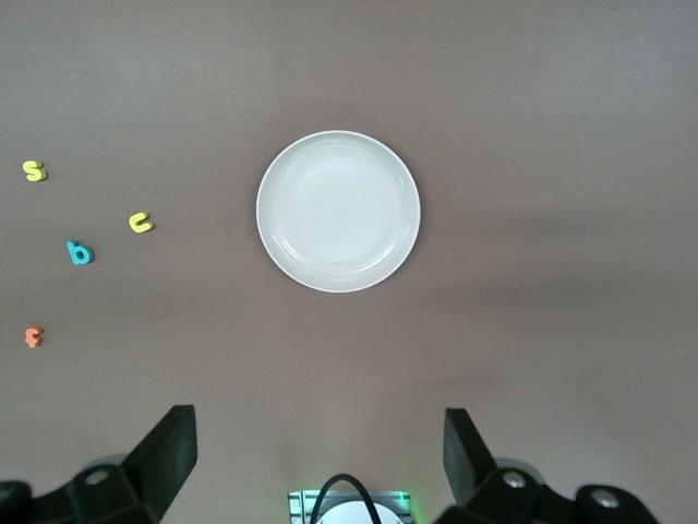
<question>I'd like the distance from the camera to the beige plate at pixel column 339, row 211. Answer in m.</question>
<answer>approx. 0.530 m</answer>
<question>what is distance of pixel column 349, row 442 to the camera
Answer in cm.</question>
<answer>approx. 64.1 cm</answer>
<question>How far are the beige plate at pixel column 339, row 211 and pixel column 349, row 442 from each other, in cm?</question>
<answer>approx. 35.6 cm</answer>
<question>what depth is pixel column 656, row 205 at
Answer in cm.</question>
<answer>approx. 52.1 cm</answer>
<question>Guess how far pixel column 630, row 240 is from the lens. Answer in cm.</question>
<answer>approx. 53.5 cm</answer>
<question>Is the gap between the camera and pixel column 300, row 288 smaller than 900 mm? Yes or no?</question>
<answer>yes</answer>
